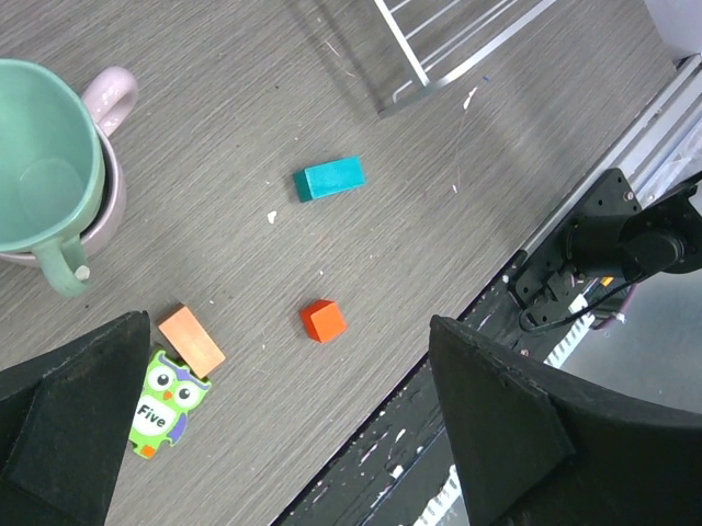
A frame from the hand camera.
the pale green mug @ (x=0, y=164) side-to-side offset relative to the gripper	15.7cm left
the orange block @ (x=324, y=320) side-to-side offset relative to the gripper	2.5cm right
the teal block @ (x=329, y=178) side-to-side offset relative to the gripper	2.9cm right
the mauve-pink mug @ (x=110, y=95) side-to-side offset relative to the gripper	10.2cm left
fingertip advance needed to reach the teal block @ (x=329, y=178)	21.1cm
